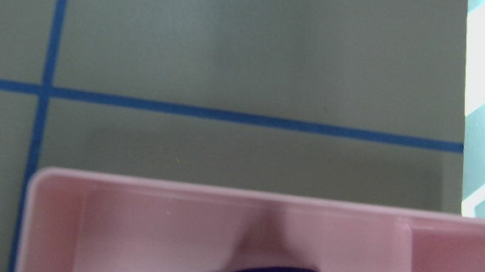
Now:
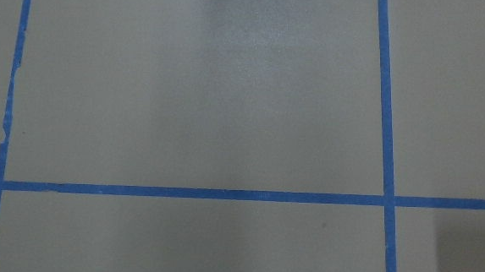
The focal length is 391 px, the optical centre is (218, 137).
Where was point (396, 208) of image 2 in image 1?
[51, 99]
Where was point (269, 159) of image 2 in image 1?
out of view
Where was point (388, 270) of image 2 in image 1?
[29, 161]
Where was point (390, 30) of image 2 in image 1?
out of view
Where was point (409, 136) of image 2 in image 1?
[80, 27]
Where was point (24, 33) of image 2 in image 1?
out of view
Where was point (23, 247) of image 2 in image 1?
out of view
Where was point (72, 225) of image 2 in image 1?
out of view
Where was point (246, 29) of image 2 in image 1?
out of view
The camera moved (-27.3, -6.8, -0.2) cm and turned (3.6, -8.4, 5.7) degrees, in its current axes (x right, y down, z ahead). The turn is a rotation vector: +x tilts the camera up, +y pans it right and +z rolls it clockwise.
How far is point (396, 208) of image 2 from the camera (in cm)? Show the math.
Same point in image 1: (51, 99)
Lens distortion: small
With the camera's turn undone = (51, 99) rotated by (-3.6, 8.4, -5.7) degrees = (114, 138)
Parallax in x = 114 - 396 = -282 px
Pixels from centre = 114 - 218 = -104 px
Depth = (focal length * move right - pixels from centre * move ahead) / parallax = (391 * (-27.3) - (-104) * (-0.2)) / (-282) = (-10674.3 - 20.8) / (-282) = -10695.1 / (-282) = 37.9 cm
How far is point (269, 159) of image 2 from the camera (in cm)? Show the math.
Same point in image 1: out of view, so can't triangulate
Depth ≈ 39.7 cm
